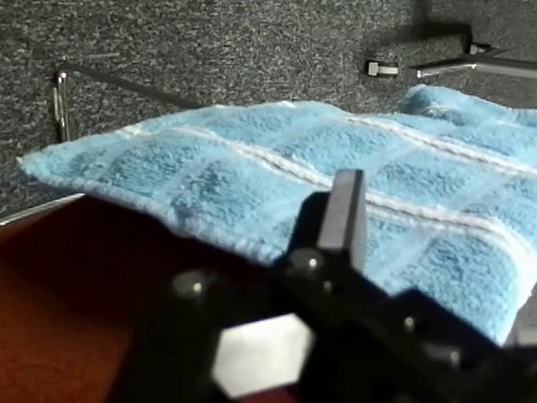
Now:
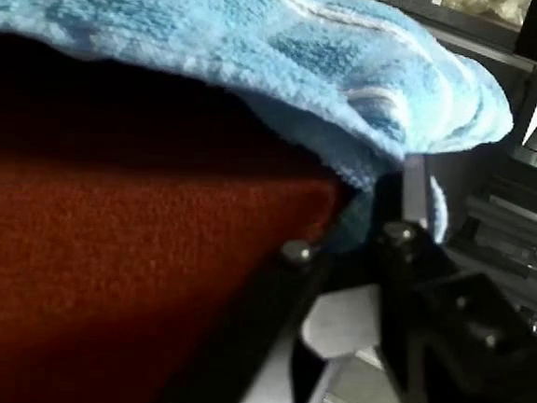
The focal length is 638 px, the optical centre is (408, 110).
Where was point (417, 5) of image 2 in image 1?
out of view
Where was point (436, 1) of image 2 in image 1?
out of view
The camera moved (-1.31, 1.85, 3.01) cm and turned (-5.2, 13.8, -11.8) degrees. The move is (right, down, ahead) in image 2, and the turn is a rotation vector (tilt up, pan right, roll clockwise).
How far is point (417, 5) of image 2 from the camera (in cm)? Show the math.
In image 1: out of view, so can't triangulate
Depth by eye ≈ 275.2 cm
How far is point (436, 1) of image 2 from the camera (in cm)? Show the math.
In image 1: out of view, so can't triangulate
Depth by eye ≈ 292.4 cm
